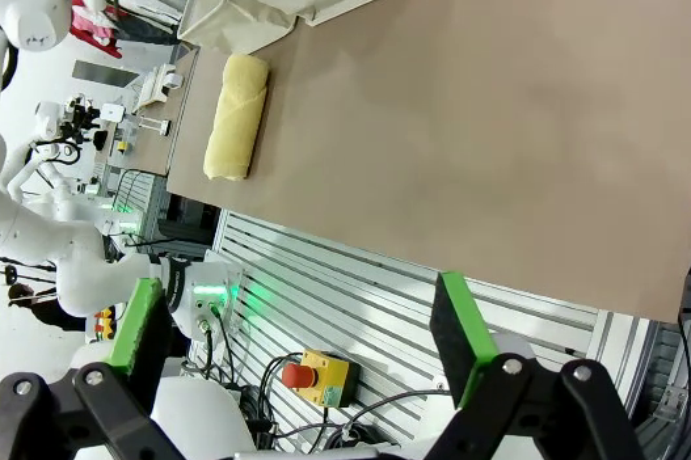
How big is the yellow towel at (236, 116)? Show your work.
Real size ~ 21.2 cm
Edge pixels: (223, 177), (251, 56)
Apparent size = sqrt((251 - 223)**2 + (177 - 56)**2) = 124 px
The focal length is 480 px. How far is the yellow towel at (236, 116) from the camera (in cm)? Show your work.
Depth = focal length * real size / apparent size = 480 * 21.2 / 124 = 82.1 cm
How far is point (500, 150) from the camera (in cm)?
38.9
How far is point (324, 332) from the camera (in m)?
0.76
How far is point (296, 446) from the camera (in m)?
0.72
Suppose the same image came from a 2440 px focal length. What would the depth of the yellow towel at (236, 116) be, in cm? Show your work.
Depth = focal length * real size / apparent size = 2440 * 21.2 / 124 = 417.2 cm
